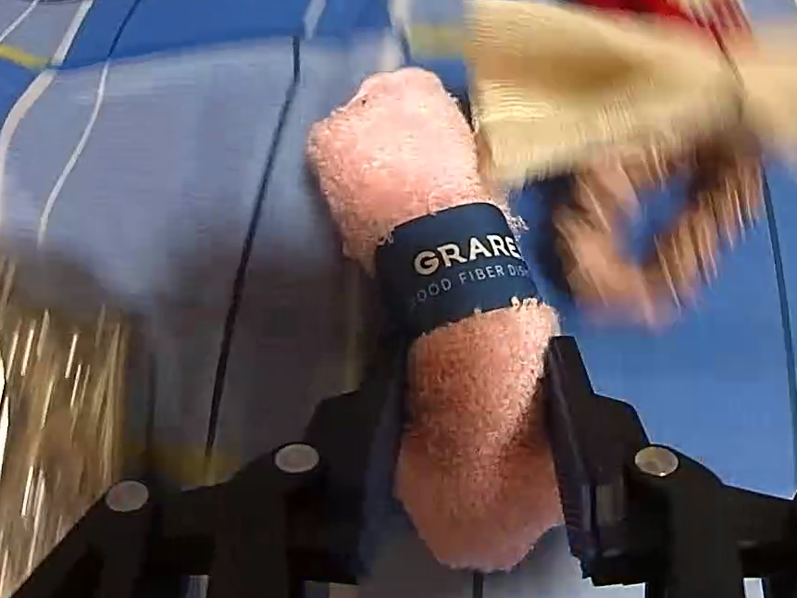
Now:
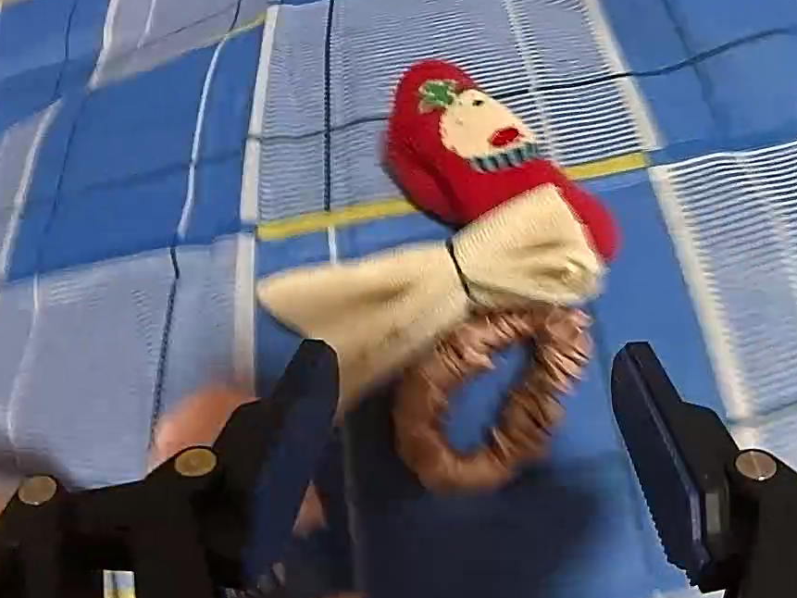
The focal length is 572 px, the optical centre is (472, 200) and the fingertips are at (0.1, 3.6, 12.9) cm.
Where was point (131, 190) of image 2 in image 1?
out of view
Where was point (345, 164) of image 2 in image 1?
out of view
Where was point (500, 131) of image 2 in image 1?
out of view
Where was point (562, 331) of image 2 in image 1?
[746, 174]
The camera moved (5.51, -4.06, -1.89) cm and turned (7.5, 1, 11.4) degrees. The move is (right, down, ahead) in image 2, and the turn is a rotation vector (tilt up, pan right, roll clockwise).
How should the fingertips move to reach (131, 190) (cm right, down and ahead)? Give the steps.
Same point in image 1: out of view, so can't triangulate
Estimated depth ≈ 25.9 cm
Right of the camera ≈ -17.7 cm
Down from the camera ≈ -0.5 cm
From the fingertips = (right, down, depth) - fingertips = (-17.7, -0.5, 25.9) - (0.1, 3.6, 12.9) = (-17.8, -4.1, 13.0) cm
Between the fingers? no
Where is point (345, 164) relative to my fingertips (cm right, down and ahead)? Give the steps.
Same point in image 1: out of view, so can't triangulate
Estimated depth ≈ 24.9 cm
Right of the camera = (x - centre x) × depth / focal length = (345 - 472) × 24.9 / 572 = -5.5 cm
Down from the camera = (y - centre y) × depth / focal length = (164 - 200) × 24.9 / 572 = -1.6 cm
From the fingertips = (right, down, depth) - fingertips = (-5.5, -1.6, 24.9) - (0.1, 3.6, 12.9) = (-5.6, -5.2, 12.0) cm
Between the fingers? no
